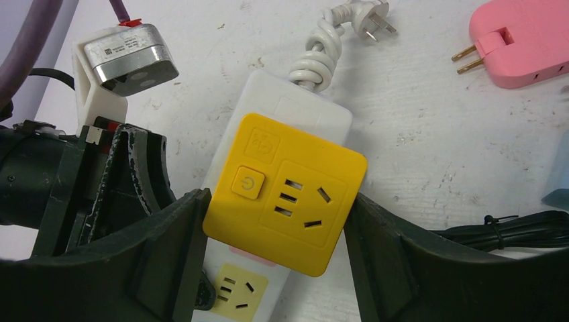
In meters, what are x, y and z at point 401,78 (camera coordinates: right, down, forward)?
(0.097, -0.067, 0.236)

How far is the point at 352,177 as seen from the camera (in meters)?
0.123

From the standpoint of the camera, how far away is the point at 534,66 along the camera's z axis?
180 millimetres

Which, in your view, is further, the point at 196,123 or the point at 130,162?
the point at 196,123

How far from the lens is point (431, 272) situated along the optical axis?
65mm

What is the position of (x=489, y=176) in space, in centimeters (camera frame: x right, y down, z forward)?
(13.4, 1.0, 18.7)

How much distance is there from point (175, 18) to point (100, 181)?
0.359 meters

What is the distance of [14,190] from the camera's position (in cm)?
16.0

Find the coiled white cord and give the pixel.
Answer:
(323, 51)

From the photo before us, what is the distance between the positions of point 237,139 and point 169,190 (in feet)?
0.379

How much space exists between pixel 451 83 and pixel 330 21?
0.102 metres

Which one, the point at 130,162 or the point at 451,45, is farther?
the point at 451,45

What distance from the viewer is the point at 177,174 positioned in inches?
12.80

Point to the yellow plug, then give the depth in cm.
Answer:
[286,194], 12.3 cm

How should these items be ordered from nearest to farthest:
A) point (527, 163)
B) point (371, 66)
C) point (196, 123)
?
point (527, 163), point (371, 66), point (196, 123)

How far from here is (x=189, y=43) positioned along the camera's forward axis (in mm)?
393

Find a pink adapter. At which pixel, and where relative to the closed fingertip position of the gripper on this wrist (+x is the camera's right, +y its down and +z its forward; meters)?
(520, 44), offset (0.158, -0.094, 0.038)

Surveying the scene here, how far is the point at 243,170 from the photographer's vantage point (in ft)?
0.402

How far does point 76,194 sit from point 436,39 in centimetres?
27.4

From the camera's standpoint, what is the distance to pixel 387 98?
23.6cm
